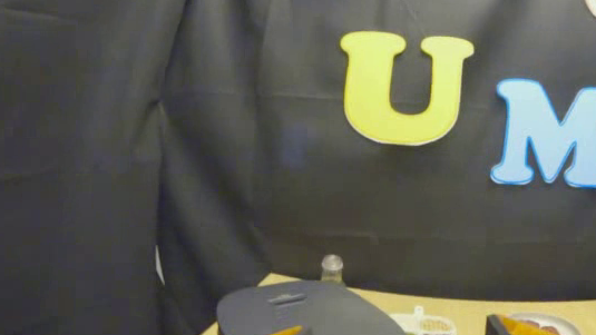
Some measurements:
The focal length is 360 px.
<question>Which is farther away in this picture, point [157, 70] or point [424, 257]?
[A] point [157, 70]
[B] point [424, 257]</question>
<answer>A</answer>
<question>the depth at point [562, 88]?
[A] 734mm
[B] 1484mm</question>
<answer>A</answer>
<question>Which is nearer to us in this shot, point [266, 325] or point [466, 226]?
[A] point [266, 325]
[B] point [466, 226]</question>
<answer>A</answer>
<question>Guess how far point [484, 178] is from the lens.
[A] 3721mm
[B] 827mm
[C] 1754mm
[D] 390mm</question>
<answer>B</answer>
<question>Let me know the depth of point [336, 186].
[A] 1784mm
[B] 948mm</question>
<answer>B</answer>
